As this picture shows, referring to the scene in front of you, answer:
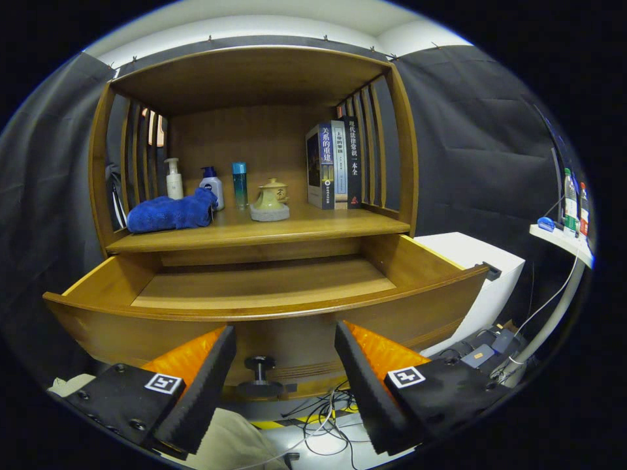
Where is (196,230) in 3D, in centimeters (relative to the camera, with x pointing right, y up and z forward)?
(-21.2, 1.1, 34.8)

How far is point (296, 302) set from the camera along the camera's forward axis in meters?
0.341

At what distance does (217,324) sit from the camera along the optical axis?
0.131 metres

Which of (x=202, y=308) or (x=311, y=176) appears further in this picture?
(x=311, y=176)

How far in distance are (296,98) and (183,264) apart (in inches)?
24.82

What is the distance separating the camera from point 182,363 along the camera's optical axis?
0.249 ft

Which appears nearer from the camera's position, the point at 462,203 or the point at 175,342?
the point at 175,342

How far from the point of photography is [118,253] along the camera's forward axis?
0.268 meters

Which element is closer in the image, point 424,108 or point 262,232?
point 262,232

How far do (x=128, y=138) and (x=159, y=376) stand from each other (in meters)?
0.505

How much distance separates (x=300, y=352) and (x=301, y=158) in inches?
24.73

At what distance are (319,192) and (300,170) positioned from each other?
0.551 ft

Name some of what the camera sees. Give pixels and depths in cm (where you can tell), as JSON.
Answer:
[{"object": "countertop", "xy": [258, 232], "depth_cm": 33.2}, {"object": "blue cap", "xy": [209, 172], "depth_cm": 52.5}, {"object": "slim teal bottle", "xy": [240, 185], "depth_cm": 55.3}, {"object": "blue towel", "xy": [172, 212], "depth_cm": 32.7}, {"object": "pale lidded pot", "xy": [270, 200], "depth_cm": 41.9}, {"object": "white box", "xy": [480, 256]}]

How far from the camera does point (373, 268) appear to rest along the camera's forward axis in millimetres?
462

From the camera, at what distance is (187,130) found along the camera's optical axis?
0.520m

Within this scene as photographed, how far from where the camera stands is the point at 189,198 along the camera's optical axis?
0.368 metres

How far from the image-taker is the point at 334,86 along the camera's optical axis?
42.9cm

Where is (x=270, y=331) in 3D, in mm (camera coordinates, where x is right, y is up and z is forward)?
(-30, -82, 141)
